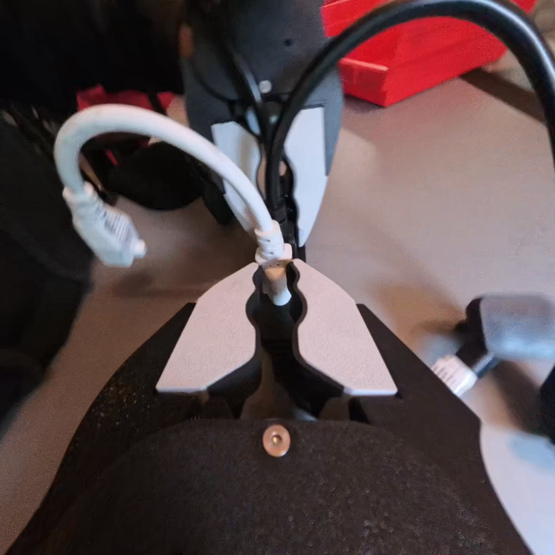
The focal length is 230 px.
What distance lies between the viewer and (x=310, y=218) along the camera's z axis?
0.176 m

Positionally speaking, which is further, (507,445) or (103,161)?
(103,161)

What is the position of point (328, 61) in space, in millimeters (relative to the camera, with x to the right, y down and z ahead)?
(23, -96, 103)

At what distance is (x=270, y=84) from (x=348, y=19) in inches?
19.13

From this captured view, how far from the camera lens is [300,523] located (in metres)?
0.039

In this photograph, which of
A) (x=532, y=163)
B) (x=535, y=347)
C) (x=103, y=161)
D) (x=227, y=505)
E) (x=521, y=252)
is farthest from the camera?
(x=103, y=161)

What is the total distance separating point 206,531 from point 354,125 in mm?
438

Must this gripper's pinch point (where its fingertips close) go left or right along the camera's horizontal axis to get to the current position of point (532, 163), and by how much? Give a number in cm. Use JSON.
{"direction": "right", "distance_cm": 26.8}

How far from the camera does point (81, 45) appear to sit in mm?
228

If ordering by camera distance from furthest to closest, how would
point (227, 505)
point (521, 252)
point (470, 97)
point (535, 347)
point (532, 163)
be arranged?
point (470, 97) → point (532, 163) → point (521, 252) → point (535, 347) → point (227, 505)

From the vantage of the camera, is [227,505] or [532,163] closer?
[227,505]

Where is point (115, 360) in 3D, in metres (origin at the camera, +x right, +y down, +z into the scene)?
(-0.132, 0.067, 0.189)

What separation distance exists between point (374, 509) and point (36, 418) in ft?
0.799

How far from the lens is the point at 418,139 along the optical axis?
30.5 cm

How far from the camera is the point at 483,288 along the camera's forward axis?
0.173 metres

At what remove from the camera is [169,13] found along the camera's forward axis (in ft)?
0.597

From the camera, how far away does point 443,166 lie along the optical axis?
0.866 ft

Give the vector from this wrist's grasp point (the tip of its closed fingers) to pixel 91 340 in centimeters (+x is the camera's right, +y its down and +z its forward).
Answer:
(-16.3, 6.3, 6.0)

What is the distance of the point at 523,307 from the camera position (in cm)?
11.7

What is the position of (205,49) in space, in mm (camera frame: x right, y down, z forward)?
(-38, -121, 123)

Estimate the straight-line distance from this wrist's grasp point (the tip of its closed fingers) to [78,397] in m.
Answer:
0.182

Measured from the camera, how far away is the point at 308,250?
8.75 inches

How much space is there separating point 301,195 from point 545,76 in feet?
0.382

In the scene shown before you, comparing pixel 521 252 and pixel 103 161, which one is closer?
pixel 521 252

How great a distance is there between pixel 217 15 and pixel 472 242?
235 millimetres

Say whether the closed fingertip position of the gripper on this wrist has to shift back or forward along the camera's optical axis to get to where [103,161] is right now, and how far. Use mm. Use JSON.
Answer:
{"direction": "forward", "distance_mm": 601}

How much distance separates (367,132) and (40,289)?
41.9 centimetres
